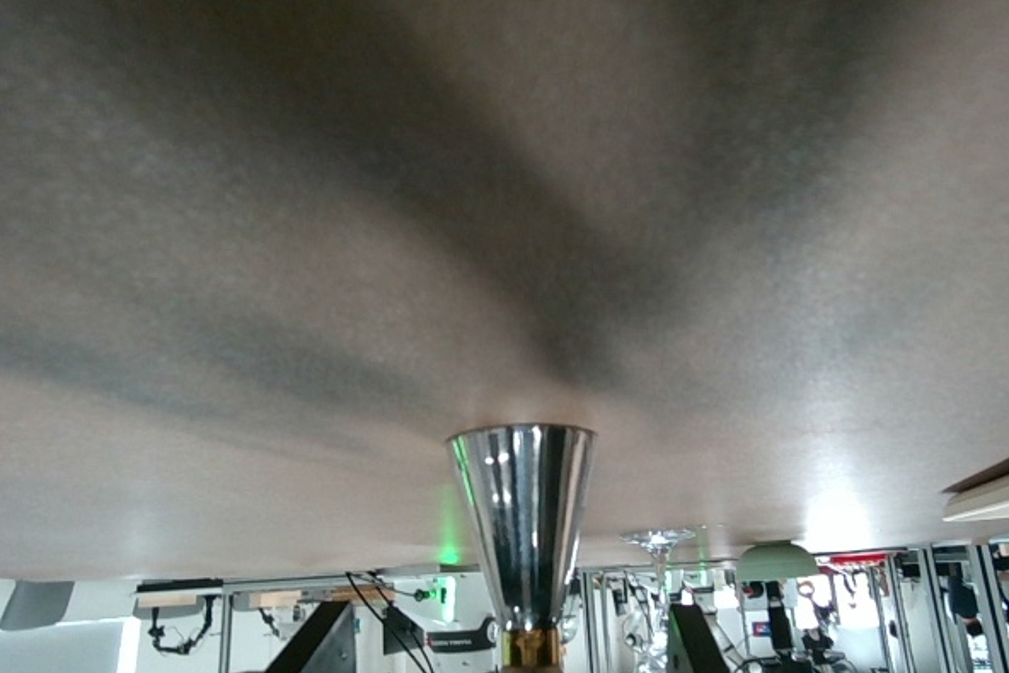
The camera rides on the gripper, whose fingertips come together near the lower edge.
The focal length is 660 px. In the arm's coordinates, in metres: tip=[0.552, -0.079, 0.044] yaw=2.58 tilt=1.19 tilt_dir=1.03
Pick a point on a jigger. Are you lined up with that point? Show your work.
Jigger: pixel (522, 498)
Spot straight below the gripper: (509, 652)
Gap right in the image ≈ 0.007 m
Gap up in the image ≈ 0.020 m
Image right, in the arm's axes = (cos(yaw), sin(yaw)) = (cos(2.58), sin(2.58)) = (-0.846, 0.533)
Image up, in the arm's axes = (-sin(yaw), cos(yaw)) = (-0.533, -0.846)
Move = gap right × image right + gap up × image up = 0.007 × (-0.846, 0.533) + 0.020 × (-0.533, -0.846) = (-0.017, -0.013) m
New position = tip + move = (0.552, -0.079) + (-0.017, -0.013) = (0.535, -0.092) m
Length of the move = √((-0.017)² + (-0.013)²) = 0.021 m
Lined up (within 0.02 m)? 0.021 ≥ 0.02, so no
